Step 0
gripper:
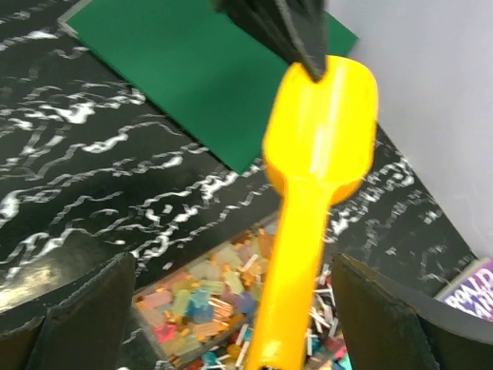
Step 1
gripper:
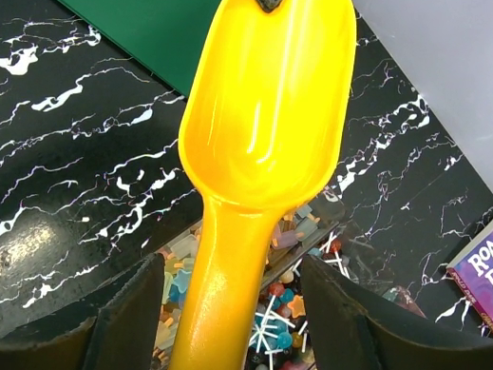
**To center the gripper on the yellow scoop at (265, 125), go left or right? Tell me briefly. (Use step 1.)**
To center on the yellow scoop at (265, 125), the arm must translate right.

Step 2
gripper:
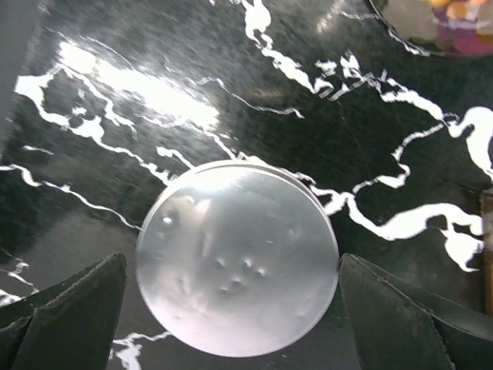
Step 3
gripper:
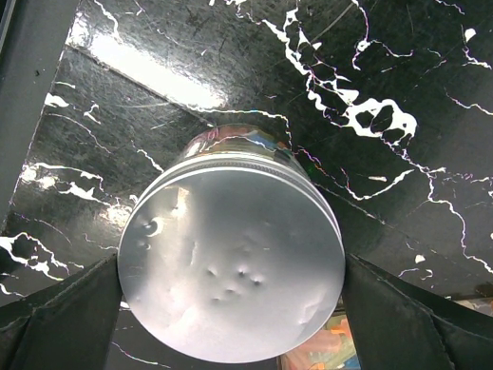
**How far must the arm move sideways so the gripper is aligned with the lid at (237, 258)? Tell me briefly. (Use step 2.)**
To be in line with the lid at (237, 258), the fingertips should slide 0.3 cm right.

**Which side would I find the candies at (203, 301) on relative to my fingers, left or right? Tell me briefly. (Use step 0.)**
With respect to the fingers, the candies at (203, 301) is located on the left.

